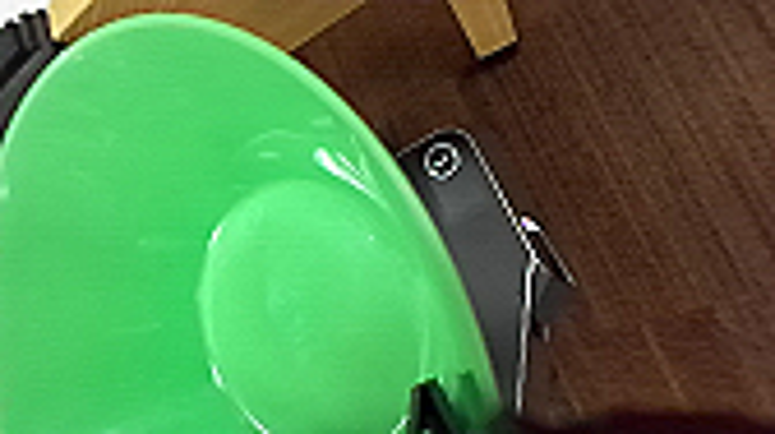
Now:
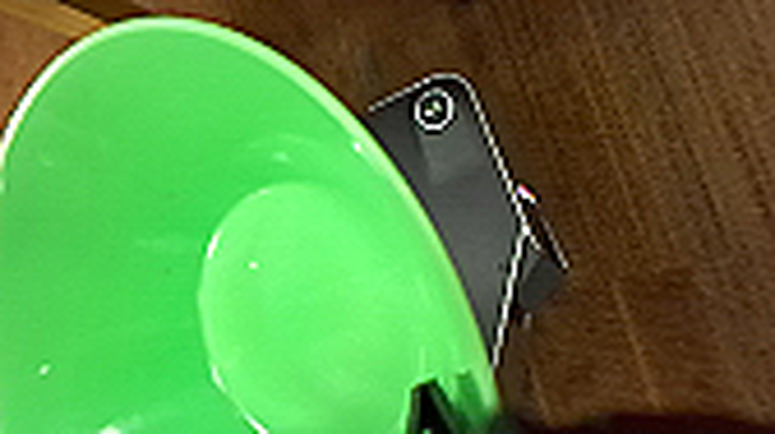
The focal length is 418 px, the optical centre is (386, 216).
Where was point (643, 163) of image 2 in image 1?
[656, 213]
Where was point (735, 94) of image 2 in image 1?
[732, 147]
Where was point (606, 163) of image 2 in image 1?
[621, 216]
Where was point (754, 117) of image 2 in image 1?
[752, 168]
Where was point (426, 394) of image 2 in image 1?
on the gripper
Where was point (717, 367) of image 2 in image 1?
[749, 396]
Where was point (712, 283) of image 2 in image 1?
[736, 320]
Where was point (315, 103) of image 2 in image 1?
moved
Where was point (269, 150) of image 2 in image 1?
moved
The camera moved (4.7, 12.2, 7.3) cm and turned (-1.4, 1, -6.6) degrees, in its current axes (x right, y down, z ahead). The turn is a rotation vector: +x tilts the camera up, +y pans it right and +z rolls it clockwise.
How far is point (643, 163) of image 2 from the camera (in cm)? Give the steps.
In image 1: (656, 213)
Lens distortion: small
Corrected for the turn = (656, 213) rotated by (1.4, -1, 6.6) degrees = (645, 233)
Parallax in y = 233 − 163 = 70 px
Pixels from centre = 233 − 216 = 17 px
Depth = (focal length × move down − pixels from centre × move ahead) ÷ parallax = (418 × 12.2 − 17 × 7.3) ÷ 70 = (5099.6 − 124.1) ÷ 70 = 4975.5 ÷ 70 = 71.1 cm
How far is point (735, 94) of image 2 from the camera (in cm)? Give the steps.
In image 1: (732, 147)
Lens distortion: small
Corrected for the turn = (732, 147) rotated by (1.4, -1, 6.6) degrees = (727, 177)
Parallax in y = 177 − 94 = 83 px
Pixels from centre = 177 − 216 = -39 px
Depth = (focal length × move down − pixels from centre × move ahead) ÷ parallax = (418 × 12.2 − (-39) × 7.3) ÷ 83 = (5099.6 − (-284.7)) ÷ 83 = 5384.3 ÷ 83 = 64.9 cm
